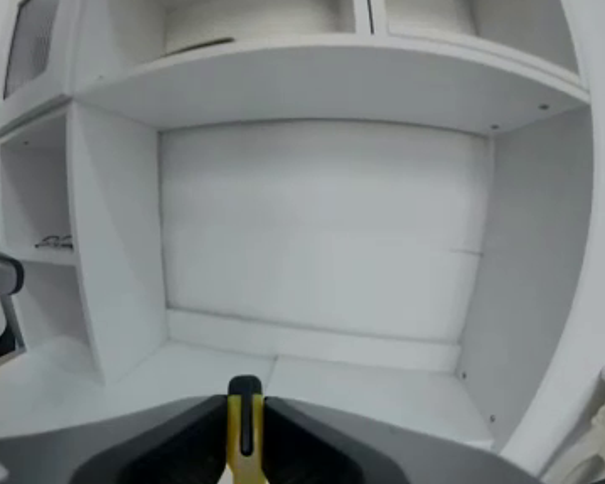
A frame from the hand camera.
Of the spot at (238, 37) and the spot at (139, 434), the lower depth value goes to the spot at (139, 434).
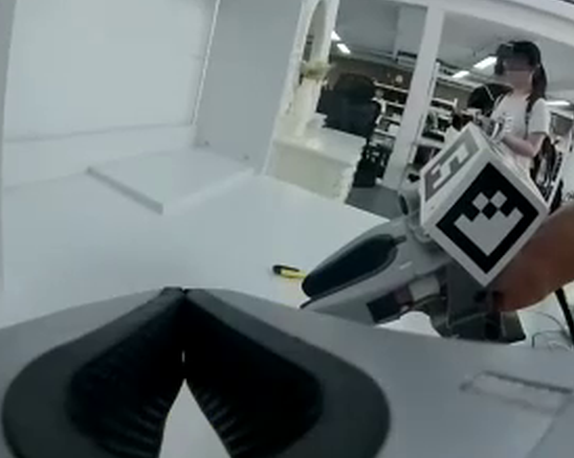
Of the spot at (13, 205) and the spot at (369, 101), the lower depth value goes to the spot at (13, 205).
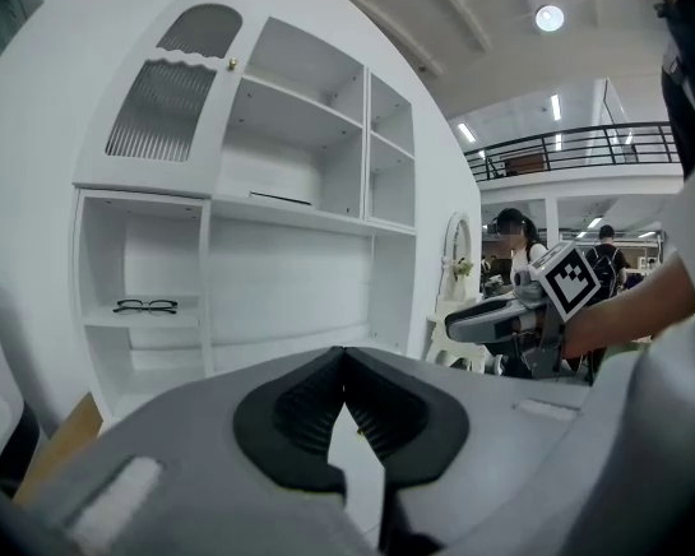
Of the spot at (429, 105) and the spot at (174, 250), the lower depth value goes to the spot at (174, 250).
